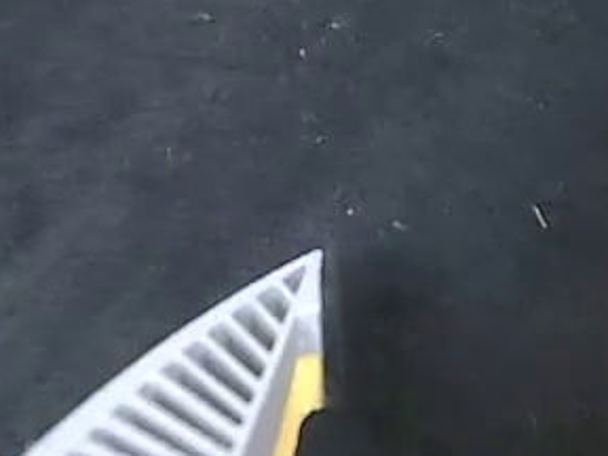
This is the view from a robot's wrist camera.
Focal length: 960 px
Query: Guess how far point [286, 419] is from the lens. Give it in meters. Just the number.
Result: 0.111
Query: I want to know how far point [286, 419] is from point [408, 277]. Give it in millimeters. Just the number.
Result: 48
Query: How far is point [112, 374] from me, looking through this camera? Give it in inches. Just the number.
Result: 5.8
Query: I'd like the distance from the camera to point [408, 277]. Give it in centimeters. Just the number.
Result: 15.4
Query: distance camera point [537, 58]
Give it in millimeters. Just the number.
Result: 156
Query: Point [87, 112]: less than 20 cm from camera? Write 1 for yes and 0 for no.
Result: 1
